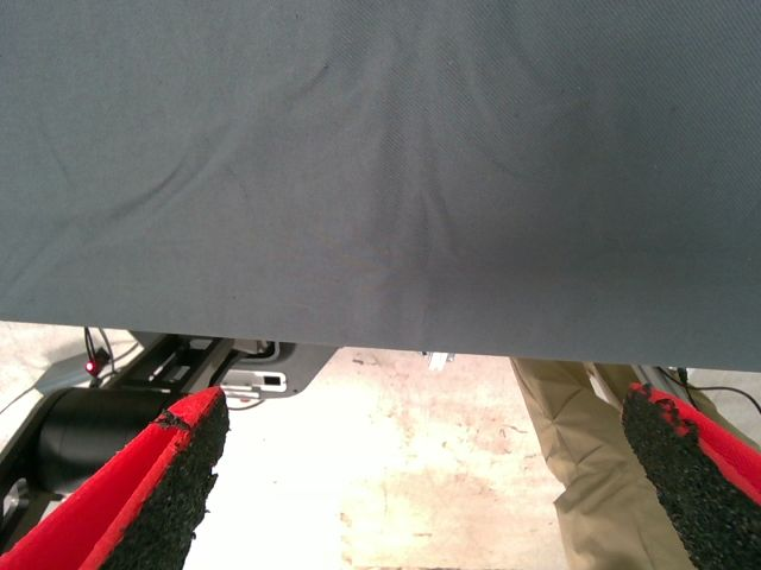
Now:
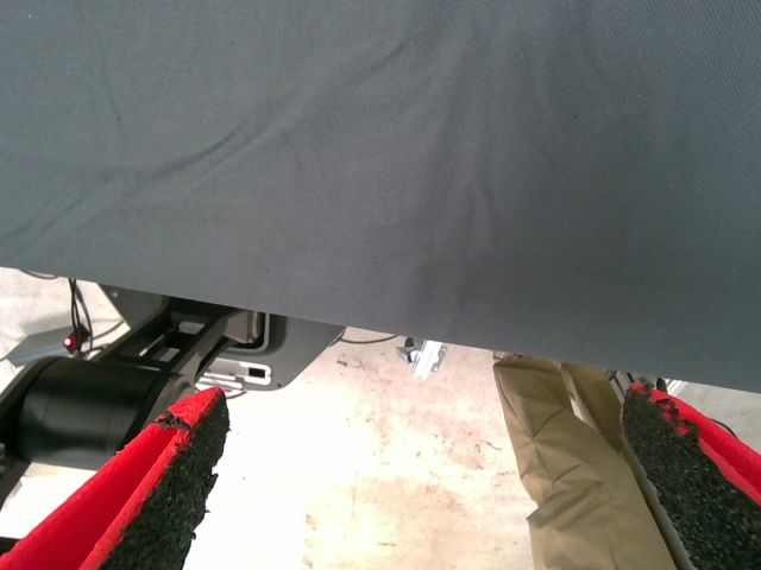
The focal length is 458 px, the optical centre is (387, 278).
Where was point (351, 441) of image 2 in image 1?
[376, 437]
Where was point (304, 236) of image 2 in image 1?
[264, 262]
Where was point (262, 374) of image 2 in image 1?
[277, 382]
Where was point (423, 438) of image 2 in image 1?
[447, 428]
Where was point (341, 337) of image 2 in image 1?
hidden
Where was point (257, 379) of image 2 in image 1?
[273, 387]
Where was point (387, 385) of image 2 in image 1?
[405, 379]
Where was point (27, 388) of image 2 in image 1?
[43, 421]
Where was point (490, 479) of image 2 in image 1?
[518, 462]
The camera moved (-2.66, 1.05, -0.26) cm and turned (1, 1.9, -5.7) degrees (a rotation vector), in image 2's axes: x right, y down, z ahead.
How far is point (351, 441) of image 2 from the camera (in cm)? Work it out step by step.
Same point in image 1: (376, 437)
Lens distortion: small
With the camera's turn undone = (376, 437) rotated by (-1, -1.9, 5.7) degrees = (344, 444)
Shift in x = 344 - 351 = -7 px, too small to triangulate
Estimated depth: about 172.9 cm
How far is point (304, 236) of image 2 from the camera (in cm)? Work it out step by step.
Same point in image 1: (264, 262)
Lens distortion: small
With the camera's turn undone = (264, 262) rotated by (-1, -1.9, 5.7) degrees = (250, 257)
Shift in x = 250 - 304 = -54 px
Pixels from centre = 250 - 387 = -137 px
Depth = (focal length * move right - pixels from centre * move ahead) / shift = (458 * (-2.66) - (-137) * (-0.26)) / (-54) = (-1218.28 - 35.62) / (-54) = -1253.9 / (-54) = 23.2 cm
